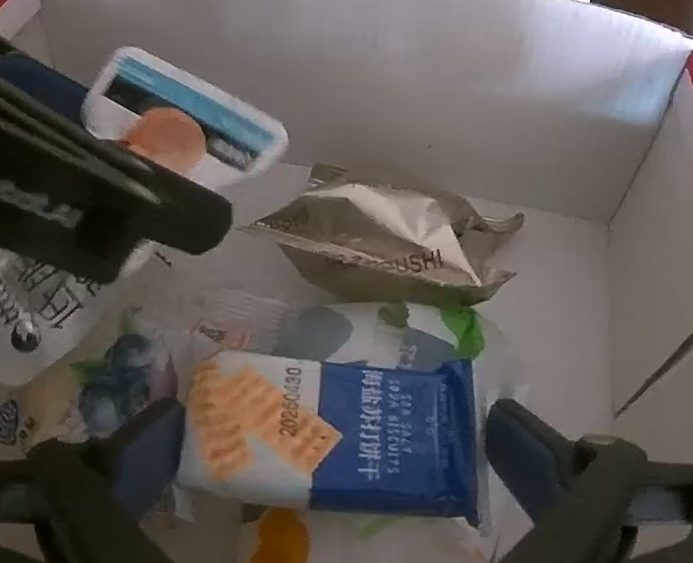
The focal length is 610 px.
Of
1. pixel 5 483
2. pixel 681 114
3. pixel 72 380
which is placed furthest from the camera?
pixel 681 114

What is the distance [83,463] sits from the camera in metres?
0.085

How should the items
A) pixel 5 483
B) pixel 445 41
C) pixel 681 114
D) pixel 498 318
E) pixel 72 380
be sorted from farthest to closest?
pixel 498 318
pixel 445 41
pixel 681 114
pixel 72 380
pixel 5 483

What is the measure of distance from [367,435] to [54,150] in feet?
0.280

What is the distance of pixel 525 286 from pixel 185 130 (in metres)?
0.153

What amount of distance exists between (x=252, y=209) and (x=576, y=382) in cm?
15.6

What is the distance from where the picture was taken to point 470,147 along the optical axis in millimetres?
259

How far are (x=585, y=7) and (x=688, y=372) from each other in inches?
5.14

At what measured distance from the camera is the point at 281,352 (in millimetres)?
185

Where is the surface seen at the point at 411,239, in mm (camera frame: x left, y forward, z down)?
(-22, 205, -14)

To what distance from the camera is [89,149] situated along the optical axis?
10.3cm

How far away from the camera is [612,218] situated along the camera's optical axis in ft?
0.887

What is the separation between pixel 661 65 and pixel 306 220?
14.8 centimetres

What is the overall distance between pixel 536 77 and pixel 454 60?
3.3cm

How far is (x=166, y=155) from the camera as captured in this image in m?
0.182

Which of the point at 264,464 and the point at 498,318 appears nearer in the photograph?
the point at 264,464

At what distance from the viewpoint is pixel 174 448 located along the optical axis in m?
0.119

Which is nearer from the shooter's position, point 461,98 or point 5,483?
point 5,483

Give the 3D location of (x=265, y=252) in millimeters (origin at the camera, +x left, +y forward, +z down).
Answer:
(34, 258, -12)

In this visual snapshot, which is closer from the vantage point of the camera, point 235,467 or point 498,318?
point 235,467

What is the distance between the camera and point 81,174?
0.096 meters

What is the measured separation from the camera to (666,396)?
18.1cm

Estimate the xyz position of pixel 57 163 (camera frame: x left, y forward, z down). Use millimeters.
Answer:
(47, 90, -19)
